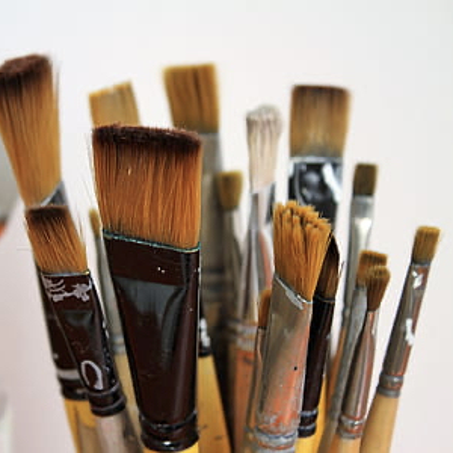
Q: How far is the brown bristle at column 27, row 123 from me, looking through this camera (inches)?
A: approximately 11.3 in
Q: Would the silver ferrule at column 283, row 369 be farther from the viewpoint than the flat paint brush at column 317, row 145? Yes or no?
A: no
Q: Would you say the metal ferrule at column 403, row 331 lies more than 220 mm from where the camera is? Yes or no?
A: yes
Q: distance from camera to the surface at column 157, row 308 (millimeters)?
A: approximately 267 mm
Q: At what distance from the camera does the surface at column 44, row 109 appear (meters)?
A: approximately 0.290 m
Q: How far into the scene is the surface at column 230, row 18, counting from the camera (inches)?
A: approximately 15.2 in
